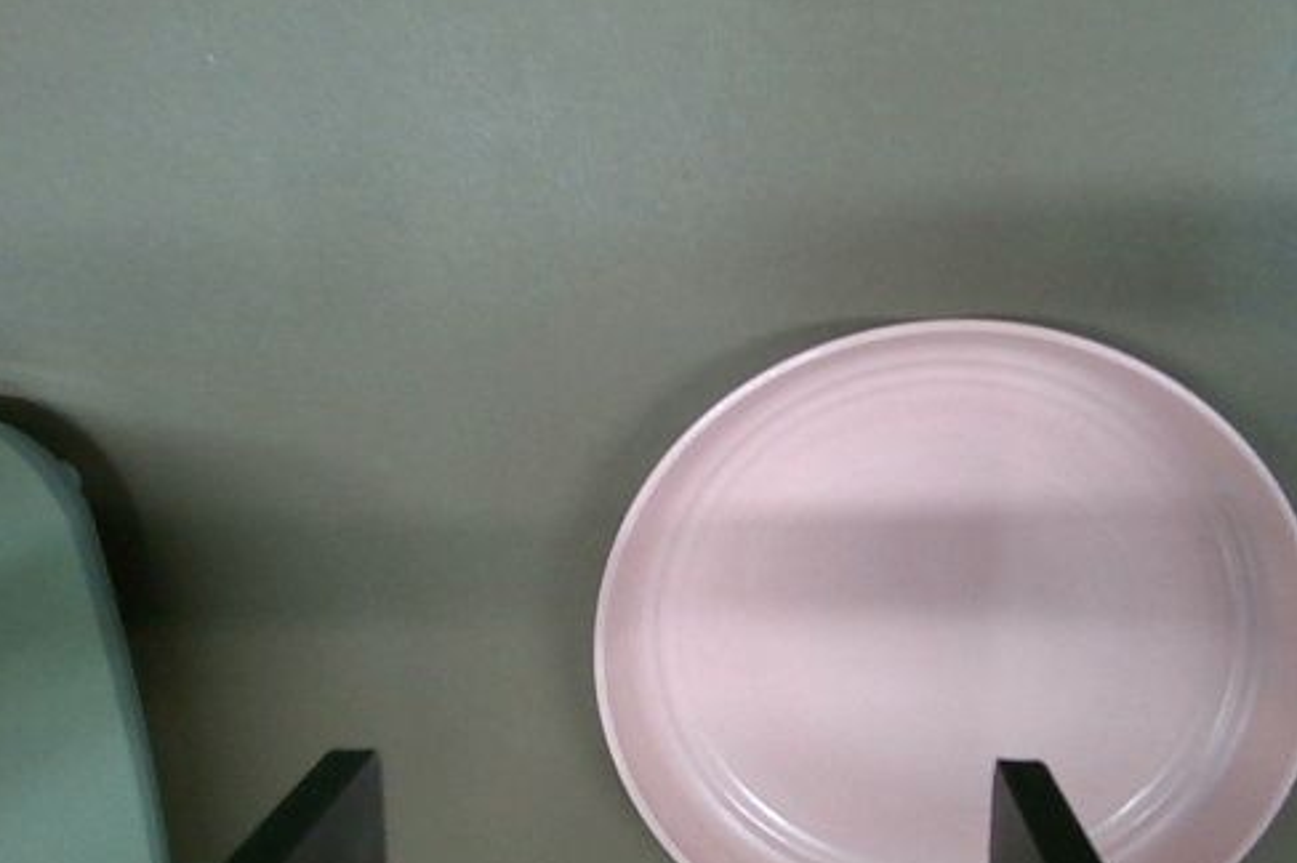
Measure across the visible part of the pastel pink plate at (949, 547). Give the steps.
True size ≈ 19.9 cm
Edges: (624, 782), (1284, 504)
Apparent size = sqrt((1284 - 624)^2 + (782 - 504)^2) = 716 px
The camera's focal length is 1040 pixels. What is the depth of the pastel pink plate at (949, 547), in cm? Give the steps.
Depth = focal length * true size / apparent size = 1040 * 19.9 / 716 = 28.9 cm
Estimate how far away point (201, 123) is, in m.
0.288
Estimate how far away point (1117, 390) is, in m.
0.277
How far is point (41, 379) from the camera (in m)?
0.308
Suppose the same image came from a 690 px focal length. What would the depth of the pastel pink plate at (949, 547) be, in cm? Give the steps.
Depth = focal length * true size / apparent size = 690 * 19.9 / 716 = 19.2 cm
